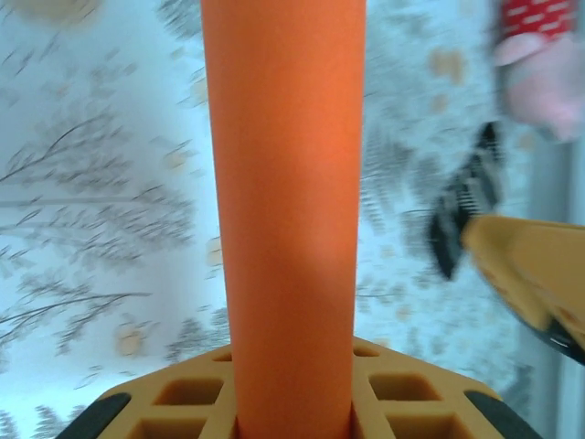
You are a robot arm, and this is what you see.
Q1. Check if pixel column 198, row 360 is closer to camera than the paper seen at column 283, row 201.
A1. no

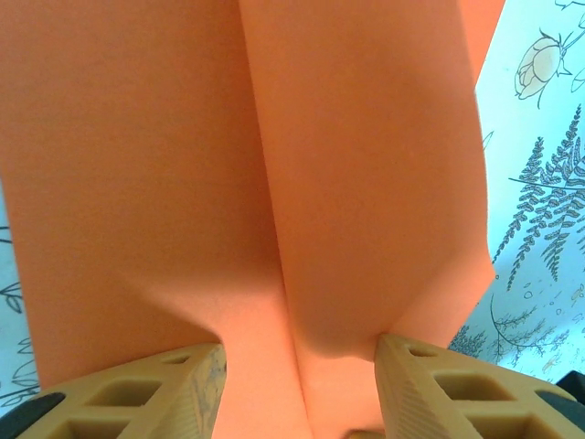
Q2. Check if the paper seen at column 273, row 183 is closer to camera than pixel column 549, row 113.
A2. yes

